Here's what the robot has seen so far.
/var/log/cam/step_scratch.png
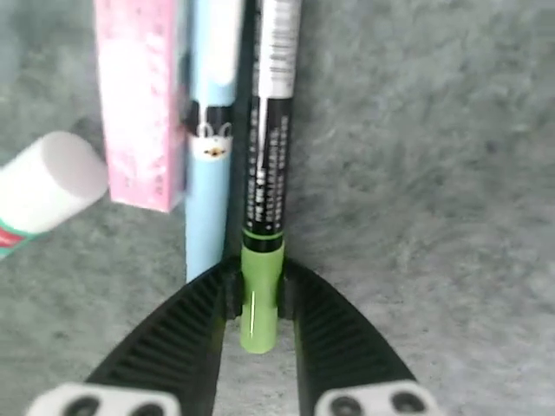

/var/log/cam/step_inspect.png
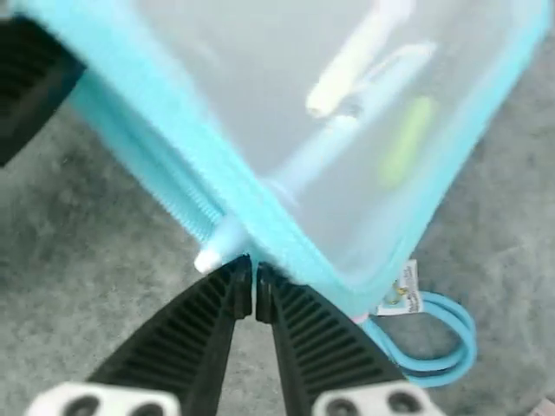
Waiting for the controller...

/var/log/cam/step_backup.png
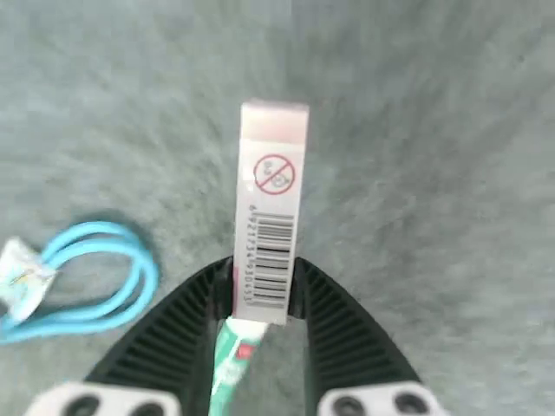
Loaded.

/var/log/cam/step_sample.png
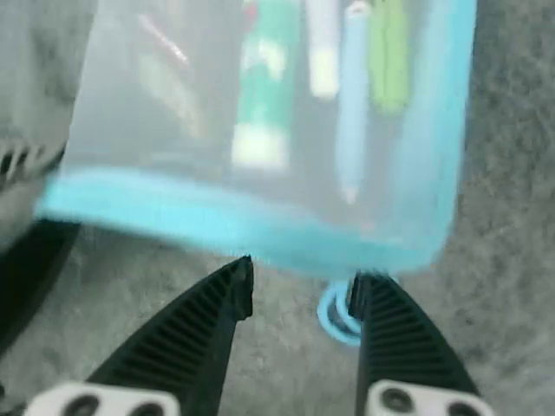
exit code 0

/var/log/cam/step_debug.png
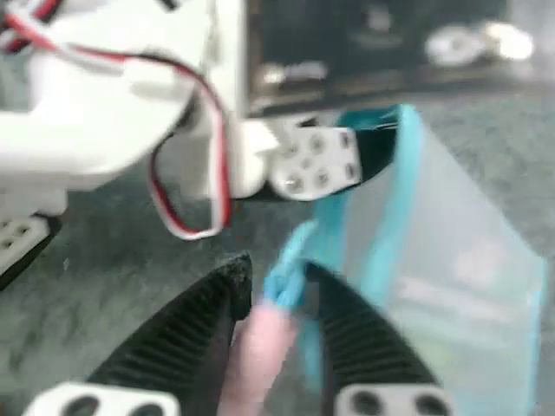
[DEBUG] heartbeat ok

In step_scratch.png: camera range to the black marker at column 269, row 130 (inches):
3
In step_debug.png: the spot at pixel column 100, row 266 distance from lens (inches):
8
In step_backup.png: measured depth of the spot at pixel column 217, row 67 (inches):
6
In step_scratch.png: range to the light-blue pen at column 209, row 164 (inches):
4
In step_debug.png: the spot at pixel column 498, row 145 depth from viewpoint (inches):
12
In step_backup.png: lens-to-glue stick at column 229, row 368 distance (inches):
7
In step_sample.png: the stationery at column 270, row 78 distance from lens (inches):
8
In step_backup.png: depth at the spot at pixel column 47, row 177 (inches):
7
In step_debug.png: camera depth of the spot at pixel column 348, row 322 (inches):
4
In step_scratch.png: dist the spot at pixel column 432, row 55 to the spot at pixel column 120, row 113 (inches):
3
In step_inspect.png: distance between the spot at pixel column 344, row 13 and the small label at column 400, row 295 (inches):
6
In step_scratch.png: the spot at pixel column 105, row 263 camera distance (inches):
5
